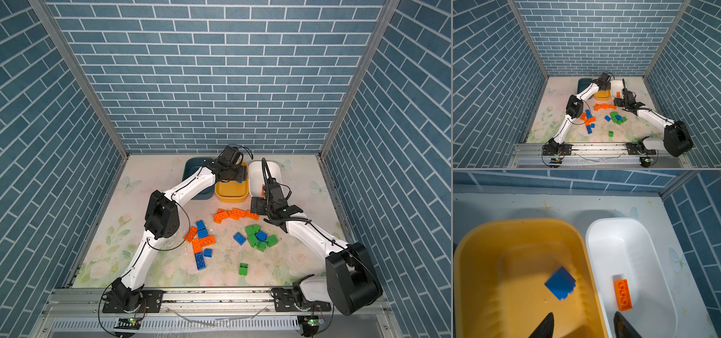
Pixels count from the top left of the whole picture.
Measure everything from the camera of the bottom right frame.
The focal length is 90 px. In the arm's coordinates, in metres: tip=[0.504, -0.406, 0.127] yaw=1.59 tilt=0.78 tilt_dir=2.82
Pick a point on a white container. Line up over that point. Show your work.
White container: pixel (612, 235)
Going straight down, the gripper lands at: (566, 302)
Gap right in the picture: about 0.106 m
Gap up in the picture: about 0.144 m
Picture right, in the arm's axes = (cos(yaw), sin(yaw)) = (cos(1.59), sin(1.59)) = (-0.019, 1.000)
Picture up, in the arm's axes = (-sin(yaw), cos(yaw)) = (-1.000, -0.019)
Move = gap right * picture right + gap up * picture up = 0.106 * (-0.019, 1.000) + 0.144 * (-1.000, -0.019) = (-0.146, 0.103) m
New position = tip + move = (0.504, -0.406) + (-0.146, 0.103) = (0.358, -0.303) m
Length of the move = sqrt((-0.146)^2 + 0.103^2) = 0.179 m
Lined up before the move (within 0.02 m)? 0.179 >= 0.02, so no
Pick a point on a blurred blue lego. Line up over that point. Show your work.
Blurred blue lego: pixel (561, 285)
Going straight down, the gripper lands at: (566, 302)
Gap right in the picture: about -0.016 m
Gap up in the picture: about 0.029 m
Picture right, in the arm's axes = (cos(yaw), sin(yaw)) = (cos(1.59), sin(1.59)) = (-0.019, 1.000)
Picture up, in the arm's axes = (-sin(yaw), cos(yaw)) = (-1.000, -0.019)
Move = gap right * picture right + gap up * picture up = -0.016 * (-0.019, 1.000) + 0.029 * (-1.000, -0.019) = (-0.029, -0.017) m
New position = tip + move = (0.504, -0.406) + (-0.029, -0.017) = (0.475, -0.423) m
Length of the move = sqrt((-0.029)^2 + (-0.017)^2) = 0.034 m
Lined up before the move (within 0.02 m)? 0.034 >= 0.02, so no
